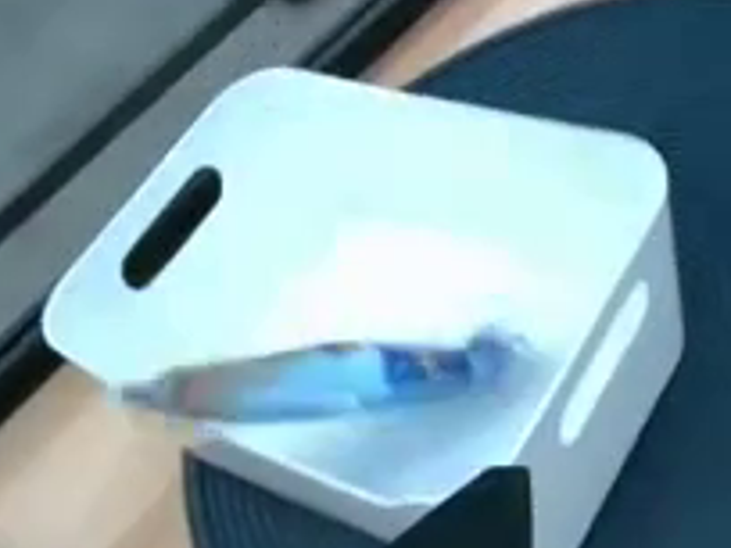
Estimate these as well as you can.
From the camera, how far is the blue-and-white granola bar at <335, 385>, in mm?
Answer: 399 millimeters
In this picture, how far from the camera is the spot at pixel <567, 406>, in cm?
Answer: 33.3 centimeters
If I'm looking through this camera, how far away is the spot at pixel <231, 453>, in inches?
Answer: 16.6 inches
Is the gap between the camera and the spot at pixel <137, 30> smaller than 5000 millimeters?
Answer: yes
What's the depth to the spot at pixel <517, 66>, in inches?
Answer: 21.4 inches
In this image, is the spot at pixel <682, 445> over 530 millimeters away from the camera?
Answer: no
